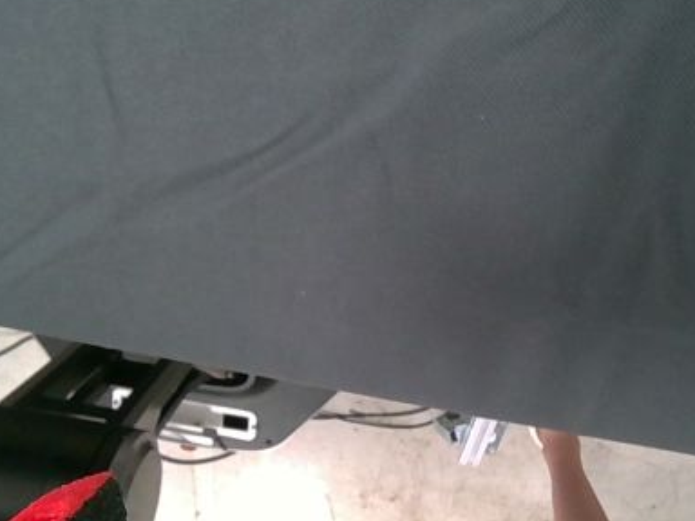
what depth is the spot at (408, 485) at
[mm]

1368 mm

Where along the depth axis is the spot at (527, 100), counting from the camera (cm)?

19.1 cm

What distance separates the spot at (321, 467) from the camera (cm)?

137.1 cm

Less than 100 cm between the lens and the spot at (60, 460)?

yes

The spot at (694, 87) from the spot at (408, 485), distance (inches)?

50.7 in

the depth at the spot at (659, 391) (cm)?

23.2 cm

